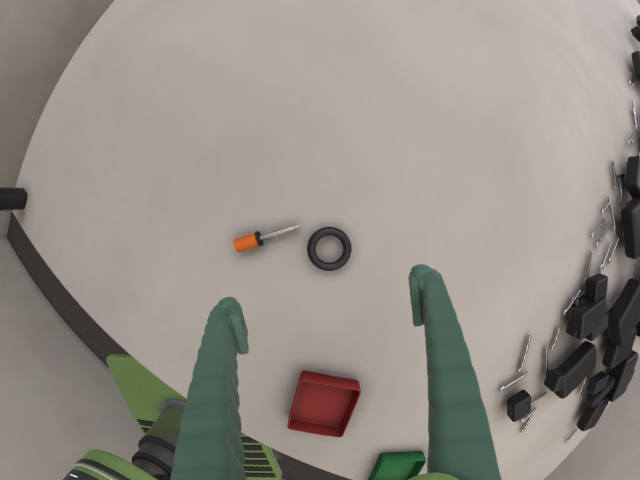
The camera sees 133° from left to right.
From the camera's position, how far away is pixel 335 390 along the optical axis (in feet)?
1.51

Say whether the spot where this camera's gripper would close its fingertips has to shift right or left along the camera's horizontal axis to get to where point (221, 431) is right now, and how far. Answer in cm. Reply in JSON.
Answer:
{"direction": "left", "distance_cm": 3.9}

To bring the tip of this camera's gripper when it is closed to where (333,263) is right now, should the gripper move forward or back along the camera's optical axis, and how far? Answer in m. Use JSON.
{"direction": "forward", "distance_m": 0.198}

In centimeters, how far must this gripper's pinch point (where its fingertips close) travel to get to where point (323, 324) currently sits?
23.8

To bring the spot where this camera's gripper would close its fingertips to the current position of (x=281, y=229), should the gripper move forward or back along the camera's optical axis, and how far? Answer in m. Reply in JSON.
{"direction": "forward", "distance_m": 0.190}

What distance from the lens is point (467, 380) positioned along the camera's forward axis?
0.08 meters

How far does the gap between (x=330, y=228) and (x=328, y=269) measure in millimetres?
63

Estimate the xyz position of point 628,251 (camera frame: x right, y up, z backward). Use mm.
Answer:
(794, -30, -386)

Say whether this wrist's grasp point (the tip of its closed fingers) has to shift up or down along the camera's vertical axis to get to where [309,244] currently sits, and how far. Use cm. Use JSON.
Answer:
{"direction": "up", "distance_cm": 4.8}

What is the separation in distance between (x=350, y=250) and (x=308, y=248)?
6.5 cm

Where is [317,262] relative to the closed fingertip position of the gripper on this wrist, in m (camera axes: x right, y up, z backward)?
(-0.009, 0.020, -0.196)

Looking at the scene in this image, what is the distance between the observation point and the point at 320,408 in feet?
1.52

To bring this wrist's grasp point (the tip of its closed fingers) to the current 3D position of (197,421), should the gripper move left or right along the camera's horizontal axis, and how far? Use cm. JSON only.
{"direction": "left", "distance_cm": 4.9}

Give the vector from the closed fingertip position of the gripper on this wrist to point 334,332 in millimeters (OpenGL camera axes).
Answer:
(19, -102, -222)

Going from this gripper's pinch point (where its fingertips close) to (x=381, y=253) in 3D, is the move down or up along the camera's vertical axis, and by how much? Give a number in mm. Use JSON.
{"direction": "up", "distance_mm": 33}

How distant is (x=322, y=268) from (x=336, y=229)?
0.209ft

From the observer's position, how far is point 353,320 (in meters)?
0.45

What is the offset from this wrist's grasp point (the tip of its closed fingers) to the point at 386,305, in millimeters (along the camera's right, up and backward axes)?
(106, -55, -217)

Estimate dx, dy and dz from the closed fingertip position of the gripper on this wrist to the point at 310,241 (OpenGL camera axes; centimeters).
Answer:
(-2.0, 5.2, -19.3)

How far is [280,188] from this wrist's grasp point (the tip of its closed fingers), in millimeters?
249
